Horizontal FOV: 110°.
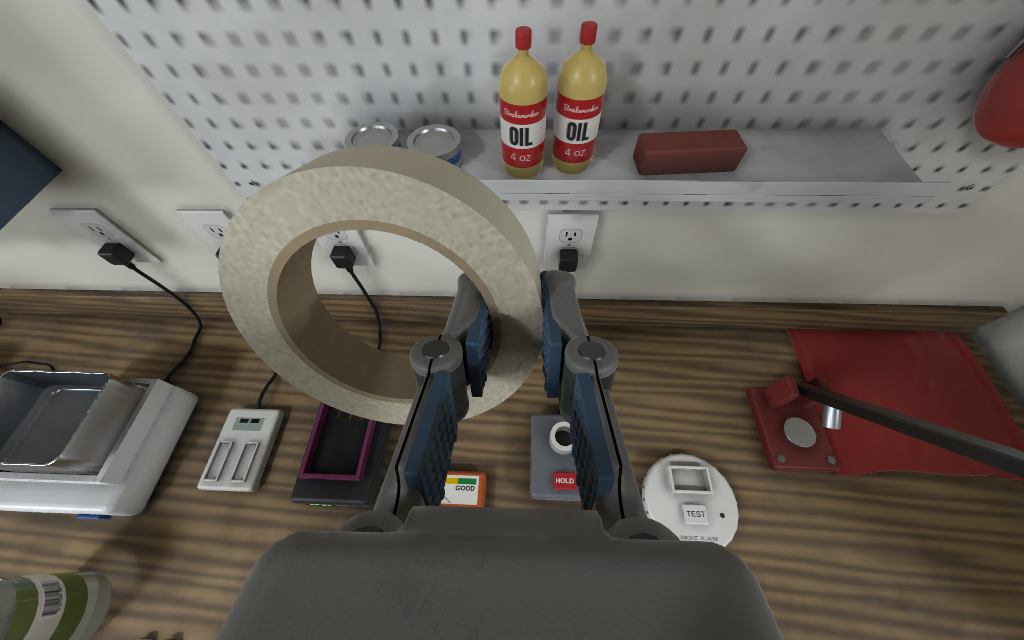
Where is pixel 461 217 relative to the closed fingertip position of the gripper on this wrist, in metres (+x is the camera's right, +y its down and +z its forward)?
(-0.016, -0.029, -0.032)

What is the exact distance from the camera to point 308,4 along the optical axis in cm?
29.4

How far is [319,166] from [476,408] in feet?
0.346

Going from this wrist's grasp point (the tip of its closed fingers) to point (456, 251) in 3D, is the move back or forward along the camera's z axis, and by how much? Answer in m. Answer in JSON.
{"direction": "back", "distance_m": 0.025}

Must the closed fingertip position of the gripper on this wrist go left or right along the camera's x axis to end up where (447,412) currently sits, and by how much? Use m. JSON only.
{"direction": "left", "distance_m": 0.018}

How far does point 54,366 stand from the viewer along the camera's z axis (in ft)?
2.308

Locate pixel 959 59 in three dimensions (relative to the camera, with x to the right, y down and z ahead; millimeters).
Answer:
(383, -223, 311)

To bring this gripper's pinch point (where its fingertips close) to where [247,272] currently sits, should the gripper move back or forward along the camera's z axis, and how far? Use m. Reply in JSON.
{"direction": "back", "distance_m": 0.018}

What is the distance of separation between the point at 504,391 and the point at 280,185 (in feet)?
0.337

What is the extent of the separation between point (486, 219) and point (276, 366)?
106 mm

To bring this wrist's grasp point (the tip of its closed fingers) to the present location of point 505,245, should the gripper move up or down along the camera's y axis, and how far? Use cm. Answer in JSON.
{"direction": "up", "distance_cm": 2.2}

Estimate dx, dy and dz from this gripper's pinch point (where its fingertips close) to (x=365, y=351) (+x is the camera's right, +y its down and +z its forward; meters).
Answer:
(-0.069, 0.015, 0.030)

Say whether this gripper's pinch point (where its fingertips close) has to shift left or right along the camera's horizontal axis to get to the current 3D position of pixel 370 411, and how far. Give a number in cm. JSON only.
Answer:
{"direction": "left", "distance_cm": 6.4}

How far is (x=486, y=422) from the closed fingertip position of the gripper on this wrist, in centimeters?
52.7

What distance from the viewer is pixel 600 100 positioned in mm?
287

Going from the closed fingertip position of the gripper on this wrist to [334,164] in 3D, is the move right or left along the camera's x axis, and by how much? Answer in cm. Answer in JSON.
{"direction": "left", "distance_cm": 5.0}

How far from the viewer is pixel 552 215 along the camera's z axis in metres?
0.497

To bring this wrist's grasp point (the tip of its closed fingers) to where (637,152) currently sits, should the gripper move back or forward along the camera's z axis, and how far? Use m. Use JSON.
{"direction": "forward", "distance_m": 0.199}

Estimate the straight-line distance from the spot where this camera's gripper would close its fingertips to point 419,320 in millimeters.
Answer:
625

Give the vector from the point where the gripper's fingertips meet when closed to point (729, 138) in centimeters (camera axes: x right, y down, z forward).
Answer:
(19.2, -16.0, 18.6)
